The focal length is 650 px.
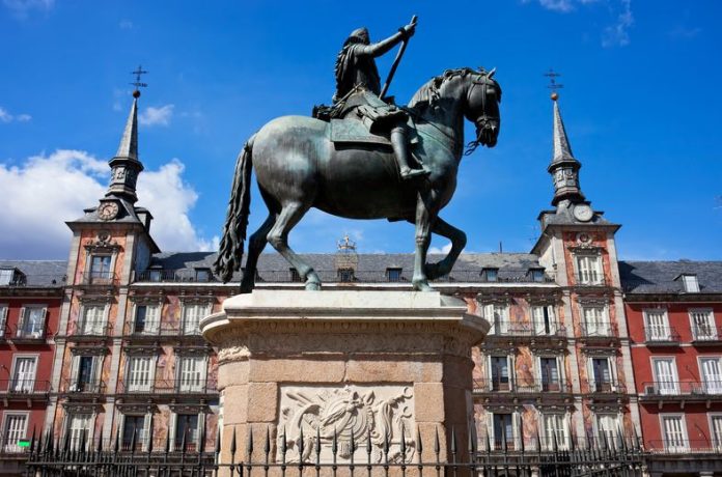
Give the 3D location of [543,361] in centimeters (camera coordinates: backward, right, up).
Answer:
(-4375, 1227, -828)

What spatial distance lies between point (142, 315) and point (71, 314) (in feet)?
15.3

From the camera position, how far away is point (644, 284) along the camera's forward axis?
154 ft

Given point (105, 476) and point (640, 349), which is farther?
point (640, 349)

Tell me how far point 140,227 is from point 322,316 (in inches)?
1710

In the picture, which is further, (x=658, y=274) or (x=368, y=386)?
(x=658, y=274)

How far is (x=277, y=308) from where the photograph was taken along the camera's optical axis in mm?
5898

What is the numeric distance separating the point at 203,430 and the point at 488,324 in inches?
117

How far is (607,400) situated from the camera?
42.1 metres

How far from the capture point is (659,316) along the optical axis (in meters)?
44.8

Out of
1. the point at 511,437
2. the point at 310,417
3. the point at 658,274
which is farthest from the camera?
the point at 658,274

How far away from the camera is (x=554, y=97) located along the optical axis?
5756cm

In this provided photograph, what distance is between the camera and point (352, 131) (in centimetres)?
671

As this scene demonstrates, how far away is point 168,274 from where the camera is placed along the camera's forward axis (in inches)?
1857

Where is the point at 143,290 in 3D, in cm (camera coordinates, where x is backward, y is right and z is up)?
(-4491, -1503, -362)

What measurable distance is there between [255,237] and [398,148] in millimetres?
1844

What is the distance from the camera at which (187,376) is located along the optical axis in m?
43.2

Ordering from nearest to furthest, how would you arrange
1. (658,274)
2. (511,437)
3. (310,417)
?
(310,417) → (511,437) → (658,274)

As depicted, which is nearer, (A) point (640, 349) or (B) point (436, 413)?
(B) point (436, 413)

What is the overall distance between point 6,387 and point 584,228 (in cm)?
4077

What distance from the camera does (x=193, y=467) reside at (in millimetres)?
5383

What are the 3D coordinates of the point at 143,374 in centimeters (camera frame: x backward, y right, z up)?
(-4297, -1438, -903)

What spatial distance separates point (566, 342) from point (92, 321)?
32092 mm
